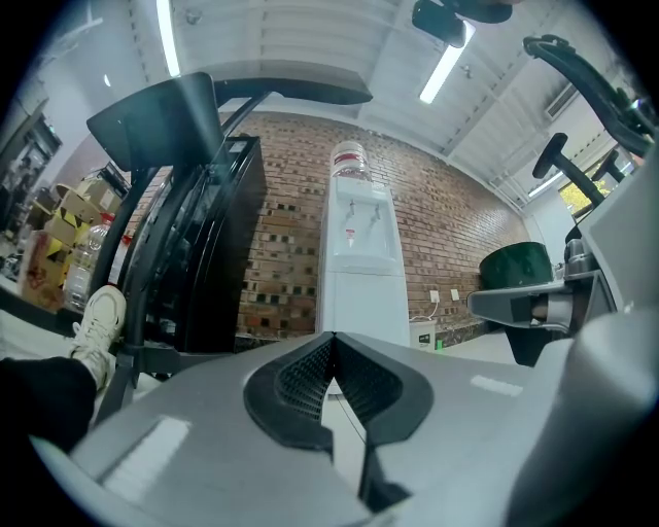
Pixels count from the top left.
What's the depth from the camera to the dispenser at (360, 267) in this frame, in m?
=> Somewhere near 0.503 metres.
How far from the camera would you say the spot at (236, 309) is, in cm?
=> The spot at (236, 309) sits about 66.4 centimetres away.
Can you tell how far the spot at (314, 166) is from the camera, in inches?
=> Somewhere near 45.9 inches.
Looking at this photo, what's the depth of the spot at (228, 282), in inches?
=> 22.2 inches or so.
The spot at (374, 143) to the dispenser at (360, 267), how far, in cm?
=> Around 176.3 centimetres.
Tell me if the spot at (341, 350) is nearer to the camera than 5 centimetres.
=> Nope.
